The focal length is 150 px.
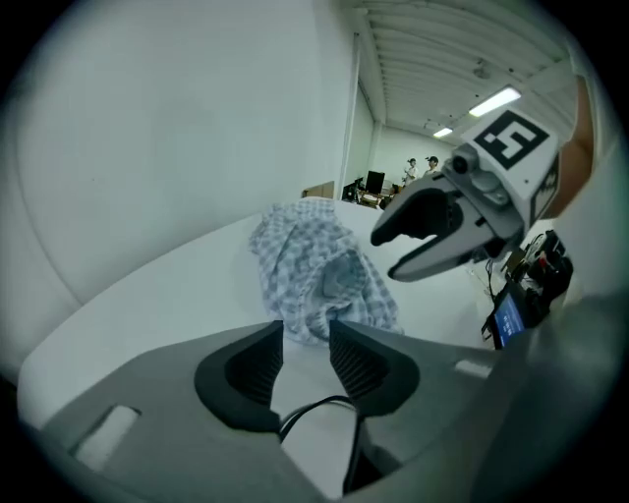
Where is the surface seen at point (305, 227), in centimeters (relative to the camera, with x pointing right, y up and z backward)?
(-1.4, 4.2, -28.8)

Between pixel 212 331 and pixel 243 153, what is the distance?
0.542 m

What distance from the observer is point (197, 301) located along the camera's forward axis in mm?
192

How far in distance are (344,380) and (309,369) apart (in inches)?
2.81

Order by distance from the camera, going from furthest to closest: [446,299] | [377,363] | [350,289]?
[446,299] → [350,289] → [377,363]

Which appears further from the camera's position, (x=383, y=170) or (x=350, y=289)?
(x=383, y=170)

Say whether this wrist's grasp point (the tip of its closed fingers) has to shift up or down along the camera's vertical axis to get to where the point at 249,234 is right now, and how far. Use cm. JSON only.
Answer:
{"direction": "up", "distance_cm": 9.0}

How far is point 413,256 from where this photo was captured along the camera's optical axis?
0.115m

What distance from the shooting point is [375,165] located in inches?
165.14

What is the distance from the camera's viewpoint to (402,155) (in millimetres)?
3760

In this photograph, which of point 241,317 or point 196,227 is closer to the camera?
point 241,317

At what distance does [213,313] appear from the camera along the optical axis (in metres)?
0.179

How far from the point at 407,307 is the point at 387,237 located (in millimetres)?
136

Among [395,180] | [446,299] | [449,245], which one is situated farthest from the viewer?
[395,180]

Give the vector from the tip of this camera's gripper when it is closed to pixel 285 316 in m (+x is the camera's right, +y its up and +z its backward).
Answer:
(-0.040, -0.027, -0.055)

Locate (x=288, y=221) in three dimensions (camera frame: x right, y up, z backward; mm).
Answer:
(-50, 56, -304)

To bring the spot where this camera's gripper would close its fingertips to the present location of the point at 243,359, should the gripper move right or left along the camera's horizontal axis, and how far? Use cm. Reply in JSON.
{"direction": "left", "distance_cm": 3.9}

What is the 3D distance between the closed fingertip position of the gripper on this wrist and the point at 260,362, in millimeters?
57

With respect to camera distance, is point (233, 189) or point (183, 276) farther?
point (233, 189)

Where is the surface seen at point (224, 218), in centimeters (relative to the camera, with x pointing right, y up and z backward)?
(-30.7, 10.5, -47.1)

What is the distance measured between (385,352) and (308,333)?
10.7cm

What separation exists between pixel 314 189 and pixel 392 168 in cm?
444.0

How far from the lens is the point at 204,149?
321 millimetres

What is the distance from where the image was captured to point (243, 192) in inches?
20.06

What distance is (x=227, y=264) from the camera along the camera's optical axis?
265mm

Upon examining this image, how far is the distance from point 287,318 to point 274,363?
0.254ft

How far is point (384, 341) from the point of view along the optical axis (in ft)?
0.206
